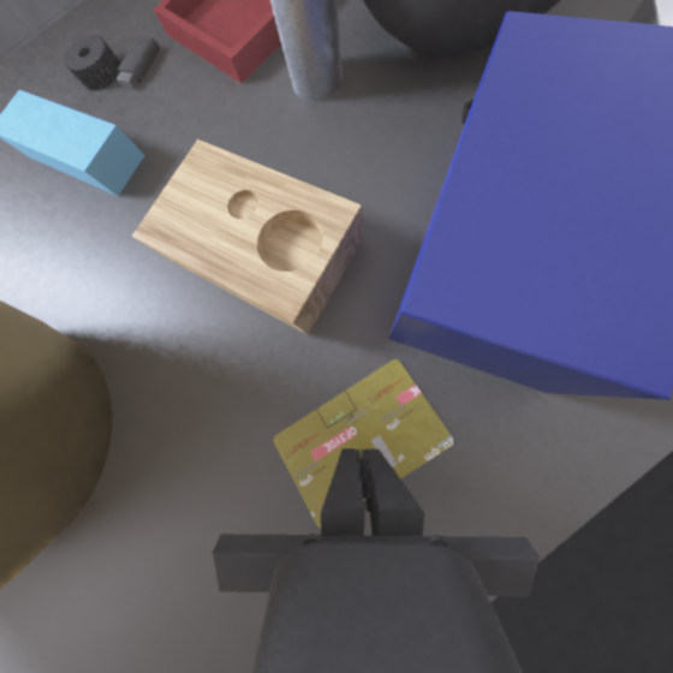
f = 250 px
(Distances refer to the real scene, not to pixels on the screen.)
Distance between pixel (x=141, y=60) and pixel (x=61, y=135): 10 centimetres
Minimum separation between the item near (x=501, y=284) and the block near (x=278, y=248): 4 centimetres
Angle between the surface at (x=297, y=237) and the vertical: 90°
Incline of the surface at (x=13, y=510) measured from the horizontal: 76°
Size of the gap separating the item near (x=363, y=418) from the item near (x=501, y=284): 1 centimetre
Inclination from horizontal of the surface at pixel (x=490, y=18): 72°
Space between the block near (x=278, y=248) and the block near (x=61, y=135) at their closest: 7 centimetres
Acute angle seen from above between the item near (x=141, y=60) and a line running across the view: 69°
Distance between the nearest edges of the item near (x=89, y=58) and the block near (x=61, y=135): 4 centimetres
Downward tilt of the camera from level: 77°
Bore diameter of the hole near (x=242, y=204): 2 centimetres
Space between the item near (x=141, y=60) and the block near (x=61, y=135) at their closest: 5 centimetres
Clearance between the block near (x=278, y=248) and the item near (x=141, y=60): 13 centimetres
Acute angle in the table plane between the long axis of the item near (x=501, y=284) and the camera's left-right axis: 69°
